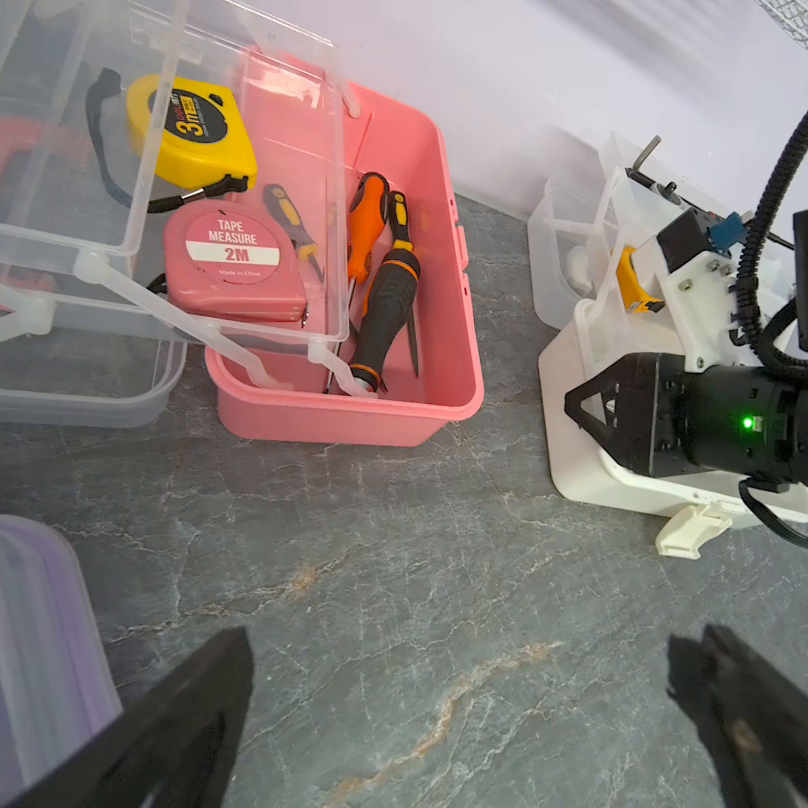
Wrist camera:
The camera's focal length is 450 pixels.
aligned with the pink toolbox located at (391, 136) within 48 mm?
no
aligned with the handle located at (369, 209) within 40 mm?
no
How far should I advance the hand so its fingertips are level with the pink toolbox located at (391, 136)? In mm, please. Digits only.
386
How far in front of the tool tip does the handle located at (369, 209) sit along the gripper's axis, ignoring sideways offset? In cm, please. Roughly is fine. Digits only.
33
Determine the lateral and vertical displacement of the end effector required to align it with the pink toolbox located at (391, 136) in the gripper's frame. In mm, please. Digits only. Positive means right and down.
(-61, -100)
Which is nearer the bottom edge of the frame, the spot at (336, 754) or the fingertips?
the spot at (336, 754)
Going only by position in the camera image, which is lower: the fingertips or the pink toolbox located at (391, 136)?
the fingertips
